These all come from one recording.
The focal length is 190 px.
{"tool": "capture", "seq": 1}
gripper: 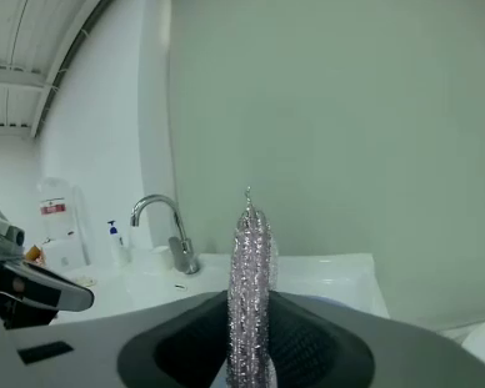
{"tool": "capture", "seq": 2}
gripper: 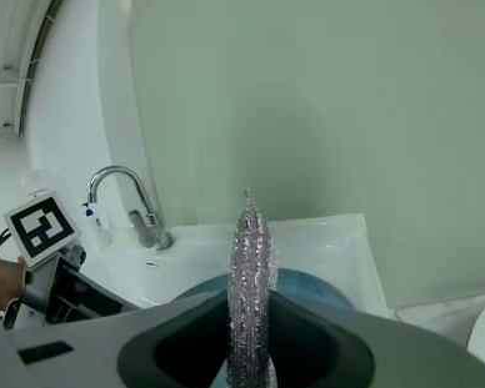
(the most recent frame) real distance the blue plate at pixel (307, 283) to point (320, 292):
2.4 centimetres
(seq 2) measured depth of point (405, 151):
36.2 centimetres
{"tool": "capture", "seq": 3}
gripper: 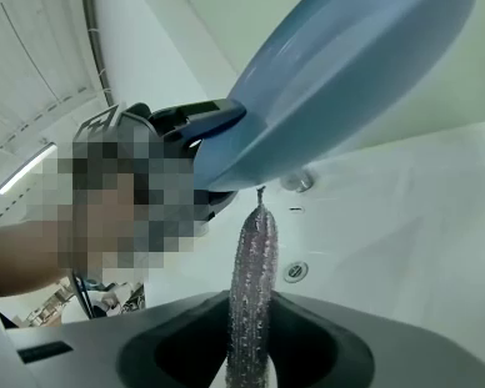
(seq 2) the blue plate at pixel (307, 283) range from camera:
23.4 centimetres
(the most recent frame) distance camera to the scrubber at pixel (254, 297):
9.2 centimetres
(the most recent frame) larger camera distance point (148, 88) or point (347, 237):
point (148, 88)
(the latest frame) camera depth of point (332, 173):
41.5 centimetres
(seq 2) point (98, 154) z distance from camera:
66.2 centimetres
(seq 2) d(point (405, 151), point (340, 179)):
17.9 centimetres
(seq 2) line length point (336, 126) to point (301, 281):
37.7 centimetres
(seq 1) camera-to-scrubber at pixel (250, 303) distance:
8.8 centimetres
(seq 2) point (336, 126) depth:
42.5 centimetres
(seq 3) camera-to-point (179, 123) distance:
17.4 centimetres
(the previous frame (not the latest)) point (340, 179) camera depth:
45.3 centimetres
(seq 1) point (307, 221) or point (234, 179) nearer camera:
point (307, 221)
